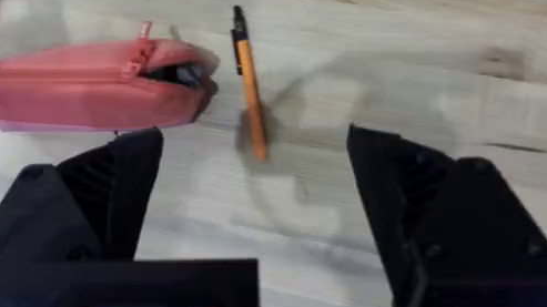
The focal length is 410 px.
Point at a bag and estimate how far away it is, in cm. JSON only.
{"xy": [82, 88], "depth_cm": 32.0}
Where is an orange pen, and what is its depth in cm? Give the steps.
Location: (247, 82)
Edges: (234, 6), (262, 158)
Apparent size = √((262 − 234)² + (158 − 6)²) = 155 px
Real size ≈ 14.6 cm
Depth = focal length × real size ÷ apparent size = 410 × 14.6 ÷ 155 = 38.6 cm
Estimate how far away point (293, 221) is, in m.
0.389
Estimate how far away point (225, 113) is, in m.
0.393
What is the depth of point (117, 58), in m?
0.333
